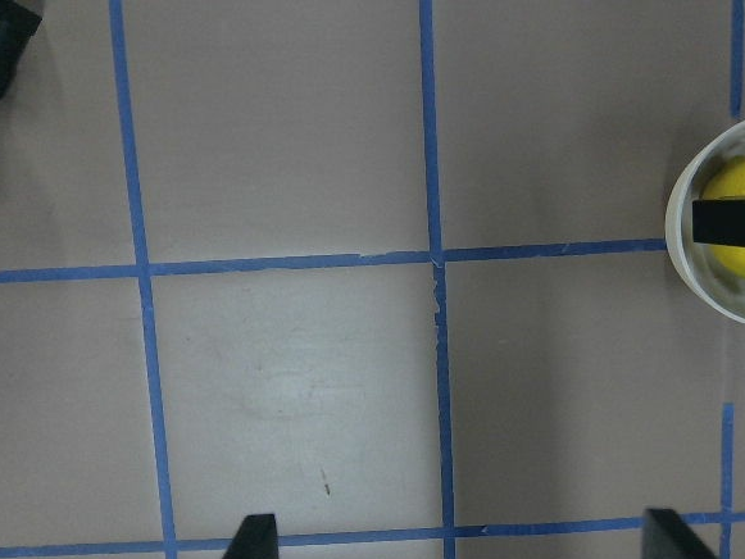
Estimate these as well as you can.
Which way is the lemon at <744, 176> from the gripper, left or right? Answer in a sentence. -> The side of the gripper that the lemon at <744, 176> is on is the right.
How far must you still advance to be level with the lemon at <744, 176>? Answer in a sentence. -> The remaining forward travel before the fingers are even with the lemon at <744, 176> is 28.6 centimeters.
